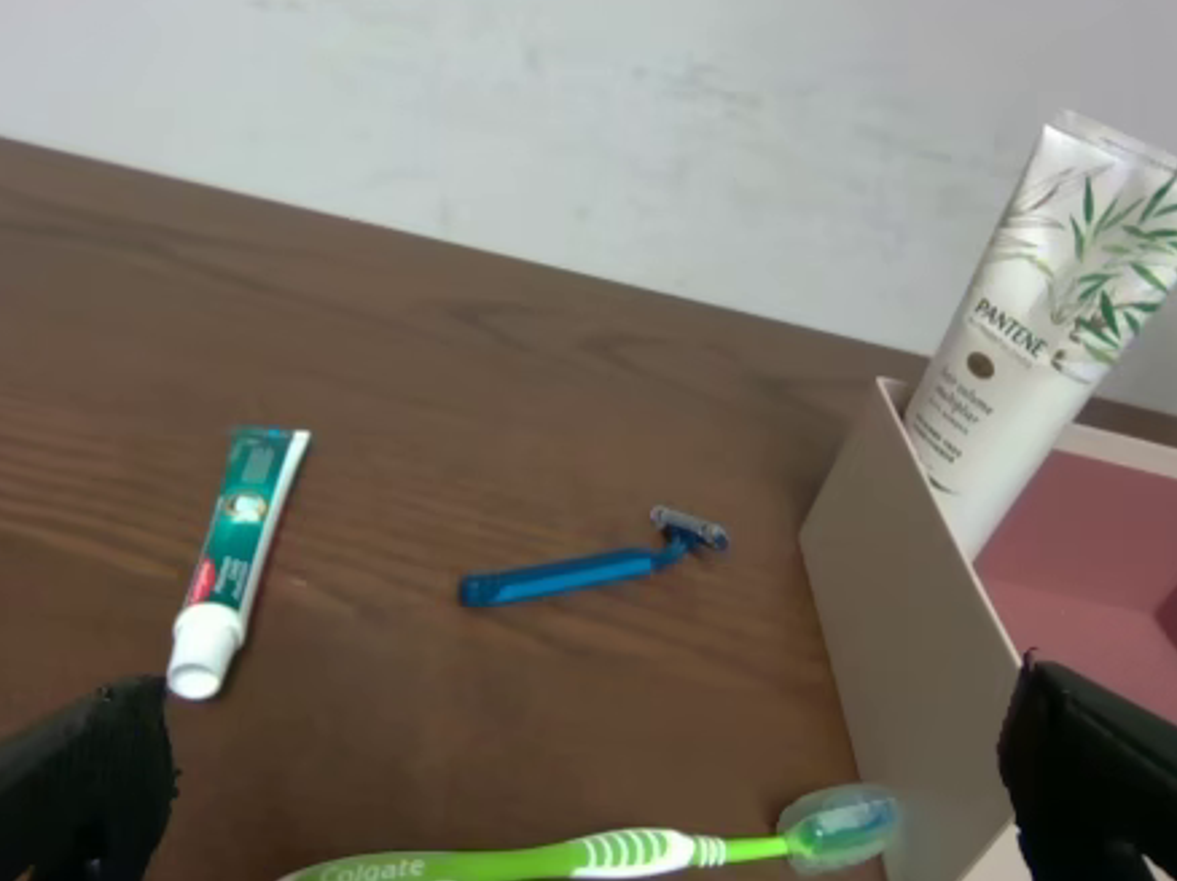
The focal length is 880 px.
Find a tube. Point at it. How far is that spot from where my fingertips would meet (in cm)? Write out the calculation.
Where the fingertips would meet: pixel (561, 714), depth: about 9.5 cm
Tube: pixel (1116, 210), depth: about 28.0 cm
Ahead = object depth - fingertip depth = 28.0 - 9.5 = 18.5 cm
Right of the fingertips: about 17.7 cm
Down from the fingertips: about -9.7 cm
Distance = sqrt(ahead^2 + right^2 + down^2) = sqrt(18.5^2 + 17.7^2 + (-9.7)^2) = 27.4 cm
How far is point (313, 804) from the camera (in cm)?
25.3
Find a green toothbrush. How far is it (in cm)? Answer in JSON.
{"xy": [842, 820], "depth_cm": 27.0}
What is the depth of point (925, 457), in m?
0.332
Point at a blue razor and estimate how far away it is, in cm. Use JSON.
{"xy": [549, 578], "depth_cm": 34.4}
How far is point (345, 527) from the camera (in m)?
0.351
